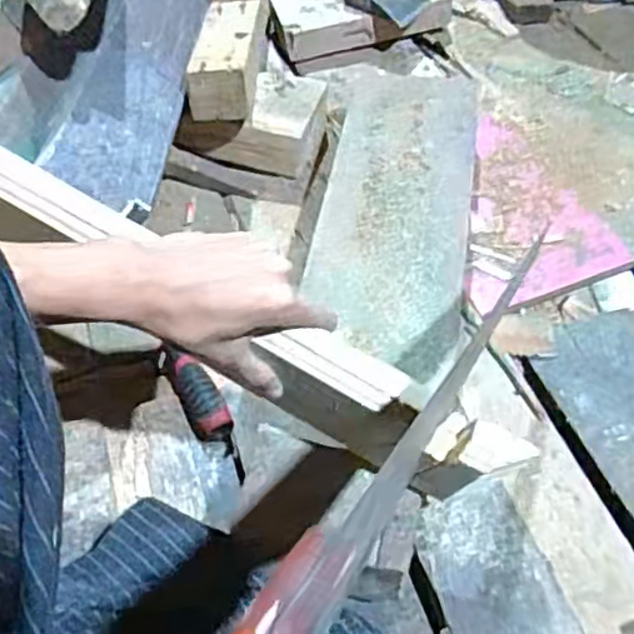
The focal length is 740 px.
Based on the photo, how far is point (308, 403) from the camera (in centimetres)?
50.6

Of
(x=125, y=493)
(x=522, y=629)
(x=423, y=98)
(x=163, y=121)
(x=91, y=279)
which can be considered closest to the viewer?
(x=91, y=279)

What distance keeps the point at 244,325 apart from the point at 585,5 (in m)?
0.856

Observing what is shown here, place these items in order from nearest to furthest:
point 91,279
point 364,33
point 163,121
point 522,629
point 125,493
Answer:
point 91,279 < point 522,629 < point 125,493 < point 163,121 < point 364,33

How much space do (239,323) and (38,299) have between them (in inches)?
4.43

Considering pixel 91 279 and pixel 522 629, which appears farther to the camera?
pixel 522 629

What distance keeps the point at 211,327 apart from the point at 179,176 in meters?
0.482

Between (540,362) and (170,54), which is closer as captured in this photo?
(540,362)

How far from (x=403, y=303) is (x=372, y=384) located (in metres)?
0.198

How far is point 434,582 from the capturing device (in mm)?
586

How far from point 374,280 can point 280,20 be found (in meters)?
0.528

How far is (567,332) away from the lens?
74.0cm

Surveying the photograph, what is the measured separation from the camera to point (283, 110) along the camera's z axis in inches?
33.00

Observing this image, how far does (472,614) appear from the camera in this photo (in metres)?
0.571

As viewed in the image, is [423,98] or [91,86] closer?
[91,86]

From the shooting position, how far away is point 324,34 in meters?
0.998

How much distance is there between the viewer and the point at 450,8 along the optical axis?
3.321 feet

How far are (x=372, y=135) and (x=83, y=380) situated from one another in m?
0.388

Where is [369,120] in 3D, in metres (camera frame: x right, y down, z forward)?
(0.057, -0.213, 0.794)

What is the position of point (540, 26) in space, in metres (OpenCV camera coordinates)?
(0.313, -0.407, 1.026)

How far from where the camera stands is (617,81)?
3.085ft

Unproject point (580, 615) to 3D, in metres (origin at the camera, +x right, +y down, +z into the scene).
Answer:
(0.201, 0.227, 0.577)

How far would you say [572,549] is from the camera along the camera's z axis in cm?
60.2
